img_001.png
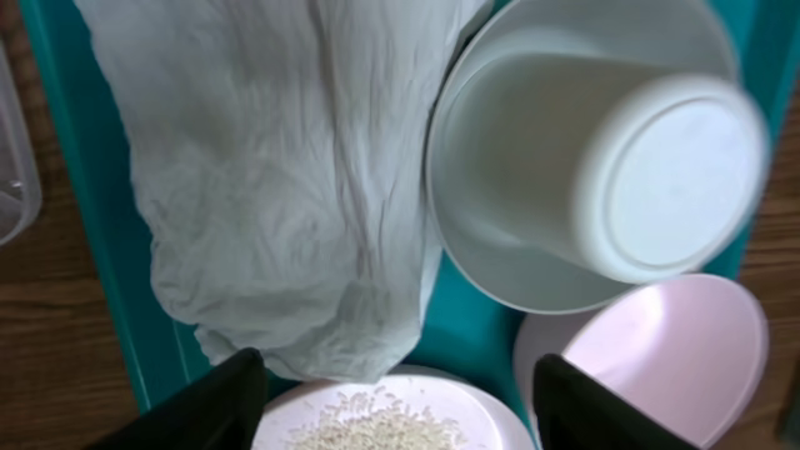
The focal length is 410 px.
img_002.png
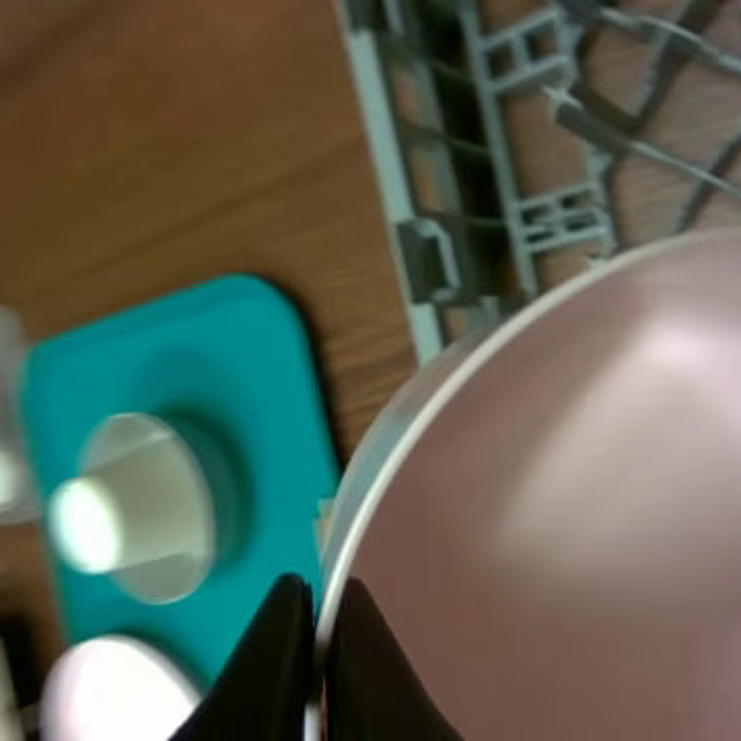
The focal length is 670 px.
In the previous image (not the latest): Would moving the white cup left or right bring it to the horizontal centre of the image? left
